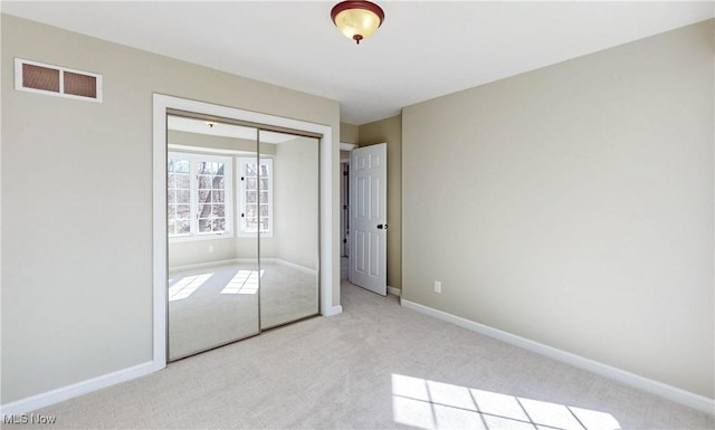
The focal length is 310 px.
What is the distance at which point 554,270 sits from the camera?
2.67m

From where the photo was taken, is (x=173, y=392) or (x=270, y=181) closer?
(x=173, y=392)

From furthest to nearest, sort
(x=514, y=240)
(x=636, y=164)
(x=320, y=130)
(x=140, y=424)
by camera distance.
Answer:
(x=320, y=130) > (x=514, y=240) > (x=636, y=164) > (x=140, y=424)

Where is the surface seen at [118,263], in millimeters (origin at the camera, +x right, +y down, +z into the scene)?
(-1771, 357, 2297)

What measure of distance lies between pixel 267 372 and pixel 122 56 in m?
2.62

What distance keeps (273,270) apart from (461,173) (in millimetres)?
2269

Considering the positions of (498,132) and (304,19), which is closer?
(304,19)

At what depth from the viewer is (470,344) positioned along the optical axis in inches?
115

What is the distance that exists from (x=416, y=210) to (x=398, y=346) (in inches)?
64.3

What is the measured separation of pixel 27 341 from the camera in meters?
1.98

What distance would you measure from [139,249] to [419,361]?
2419 millimetres

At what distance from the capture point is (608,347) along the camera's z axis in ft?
7.86

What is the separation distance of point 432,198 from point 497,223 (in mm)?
810

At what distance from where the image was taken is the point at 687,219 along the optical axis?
205 centimetres

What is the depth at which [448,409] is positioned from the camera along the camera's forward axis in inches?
79.2

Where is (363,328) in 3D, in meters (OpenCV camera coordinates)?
(0.06, 1.20, 3.25)

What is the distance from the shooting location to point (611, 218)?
235 cm

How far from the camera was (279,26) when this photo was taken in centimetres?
205

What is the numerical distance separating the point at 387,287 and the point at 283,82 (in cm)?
299

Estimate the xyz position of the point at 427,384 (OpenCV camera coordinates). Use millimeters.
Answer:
(514, 1250, 2277)

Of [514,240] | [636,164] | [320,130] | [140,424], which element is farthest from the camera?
[320,130]

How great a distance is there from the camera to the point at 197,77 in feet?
8.61

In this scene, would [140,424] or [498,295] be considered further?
[498,295]
